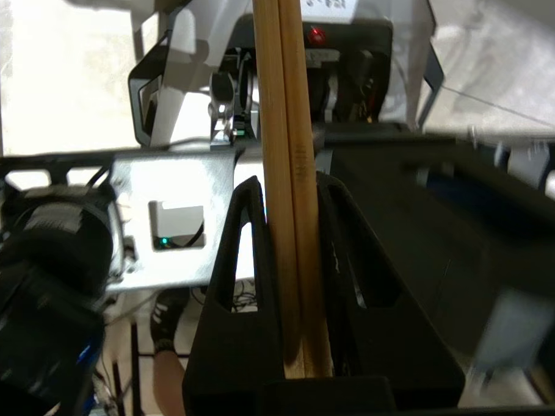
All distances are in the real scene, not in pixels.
Determine the distance from pixel (155, 218) to pixel (409, 75). -> Straight line: 53.1 centimetres.
how much behind pixel (207, 19) is pixel (409, 75) -> Approximately 13.4 centimetres.
What depth does the camera see pixel (157, 196) at? -> Estimated at 37.2 centimetres.
Is distance camera to pixel (155, 218) smaller than 20 centimetres? Reply YES or NO. -> NO
the depth at pixel (554, 205)? -> That's 32.0 centimetres.
Checking: how far is pixel (158, 164) from my camera right now? -> About 35.8 centimetres.
What's the length of the vector from pixel (554, 205) to pixel (158, 164)? -> Looks like 33.2 centimetres.
What is the distance between pixel (67, 157) and pixel (157, 196), measured point to point? -> approx 8.6 centimetres
